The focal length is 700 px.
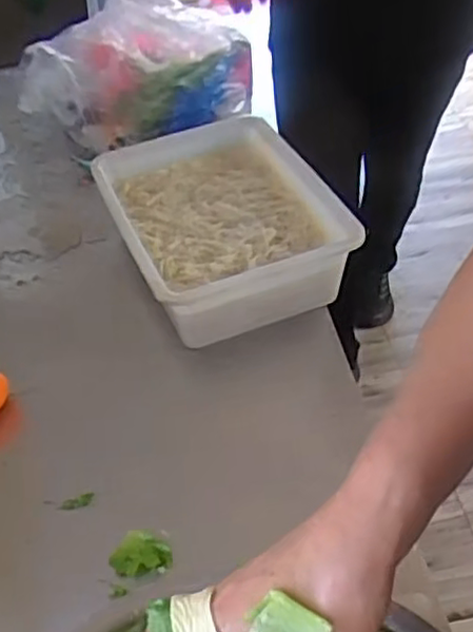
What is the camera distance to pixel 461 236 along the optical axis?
2.095 m

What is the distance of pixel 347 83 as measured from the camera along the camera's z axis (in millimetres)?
1529

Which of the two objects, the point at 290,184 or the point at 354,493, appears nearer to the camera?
the point at 354,493

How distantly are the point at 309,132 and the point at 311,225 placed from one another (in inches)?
32.04

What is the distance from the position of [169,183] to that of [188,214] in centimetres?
7.0

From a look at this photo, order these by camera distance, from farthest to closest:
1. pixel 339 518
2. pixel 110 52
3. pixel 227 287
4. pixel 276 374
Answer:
pixel 110 52 > pixel 276 374 > pixel 227 287 > pixel 339 518

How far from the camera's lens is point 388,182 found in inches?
74.01

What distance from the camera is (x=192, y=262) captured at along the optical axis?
840mm

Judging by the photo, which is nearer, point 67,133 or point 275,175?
point 275,175

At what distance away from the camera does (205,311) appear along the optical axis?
794 millimetres

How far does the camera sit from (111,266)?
3.159 ft

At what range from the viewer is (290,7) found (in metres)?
1.214

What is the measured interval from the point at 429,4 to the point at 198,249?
3.135 ft

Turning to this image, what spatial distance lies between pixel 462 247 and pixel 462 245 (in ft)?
0.117

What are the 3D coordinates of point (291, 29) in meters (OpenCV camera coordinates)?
(0.092, -0.478, 1.270)

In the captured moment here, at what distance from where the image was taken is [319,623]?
264 mm

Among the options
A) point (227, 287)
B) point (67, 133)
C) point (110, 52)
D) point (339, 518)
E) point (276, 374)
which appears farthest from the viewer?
point (67, 133)

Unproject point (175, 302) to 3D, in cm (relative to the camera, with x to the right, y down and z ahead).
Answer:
(-6.4, -1.3, 74.3)

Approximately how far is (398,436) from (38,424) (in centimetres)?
56.5

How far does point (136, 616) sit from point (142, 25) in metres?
0.772

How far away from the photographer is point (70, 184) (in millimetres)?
1081

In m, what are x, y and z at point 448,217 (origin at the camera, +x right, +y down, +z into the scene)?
(0.611, -0.275, 2.100)

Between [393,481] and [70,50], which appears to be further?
[70,50]
